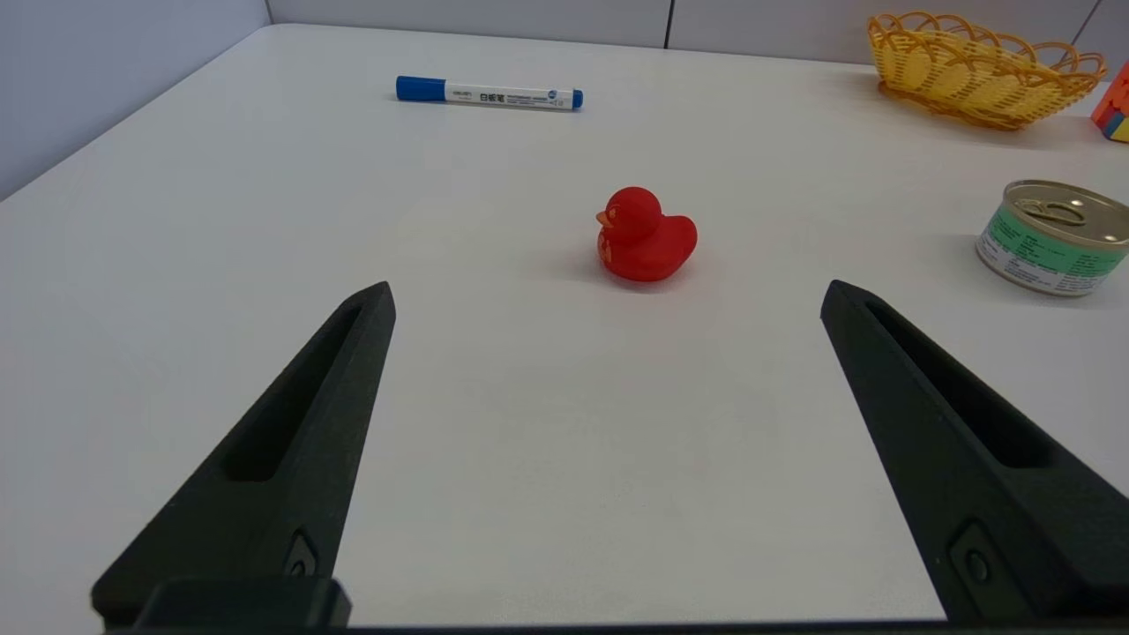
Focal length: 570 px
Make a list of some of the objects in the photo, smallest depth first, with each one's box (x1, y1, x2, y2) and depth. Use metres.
red rubber duck: [596, 186, 697, 282]; 0.277 m
green tin can: [976, 180, 1129, 296]; 0.291 m
blue whiteboard marker: [396, 76, 584, 110]; 0.438 m
yellow wicker basket: [868, 11, 1106, 130]; 0.452 m

